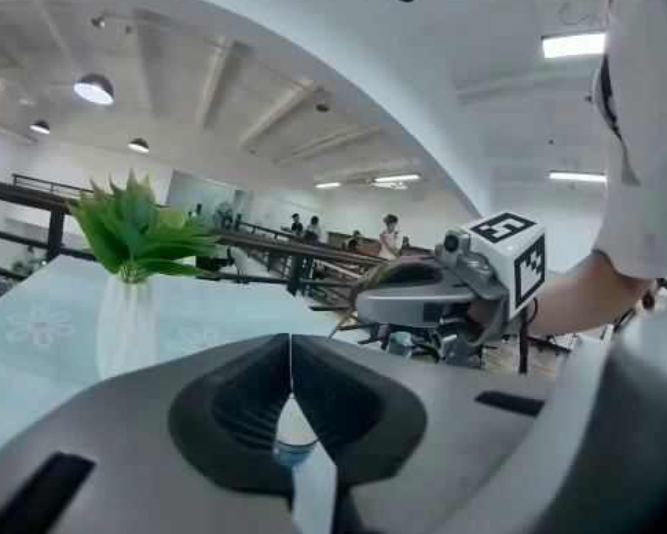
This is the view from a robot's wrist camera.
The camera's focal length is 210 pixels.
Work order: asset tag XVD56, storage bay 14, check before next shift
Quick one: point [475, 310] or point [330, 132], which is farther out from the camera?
Point [330, 132]
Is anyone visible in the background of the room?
Yes, several people are visible in the background.
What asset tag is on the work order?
Asset tag XVD56
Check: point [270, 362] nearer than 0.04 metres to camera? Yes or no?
No
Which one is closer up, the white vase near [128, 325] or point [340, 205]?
The white vase near [128, 325]
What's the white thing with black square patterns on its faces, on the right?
It's a cube with fiducial markers, mounted on a handheld gripper device.
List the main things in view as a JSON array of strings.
["white vase", "green leafy plant", "table with a light blue floral surface", "gripper jaws", "handheld gripper device", "marker cube", "person's arm", "dark railing", "people in background", "ceiling lights"]
